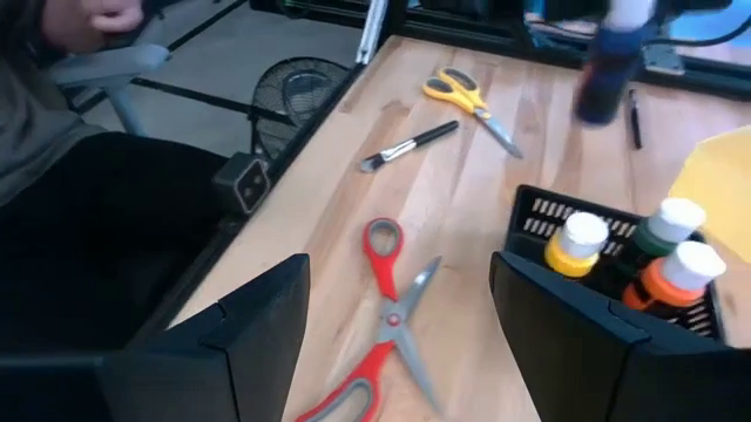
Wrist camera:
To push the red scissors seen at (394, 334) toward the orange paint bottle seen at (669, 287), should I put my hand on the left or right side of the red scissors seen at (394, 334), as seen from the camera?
Left
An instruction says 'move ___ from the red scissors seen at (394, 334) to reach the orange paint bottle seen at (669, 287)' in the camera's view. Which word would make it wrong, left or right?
Left
